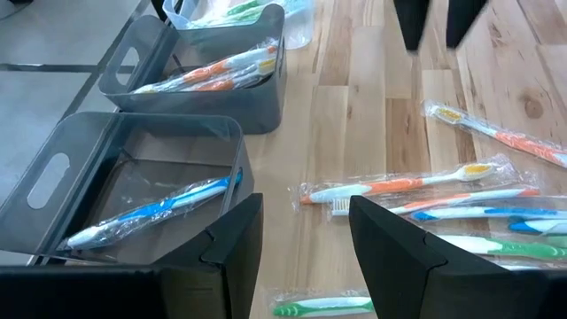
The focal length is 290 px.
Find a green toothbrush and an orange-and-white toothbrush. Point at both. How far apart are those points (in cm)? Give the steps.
Green toothbrush: pixel (337, 306), depth: about 23.6 cm
Orange-and-white toothbrush: pixel (471, 172), depth: about 27.2 cm
Gap in the image plane: about 17.3 cm
Depth gap = 27.2 - 23.6 = 3.6 cm
Distance = sqrt(gap in the image plane^2 + depth gap^2) = sqrt(17.3^2 + 3.6^2) = 17.7 cm
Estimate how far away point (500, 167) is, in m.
0.279
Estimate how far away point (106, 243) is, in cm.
28.4
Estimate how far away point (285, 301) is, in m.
0.246
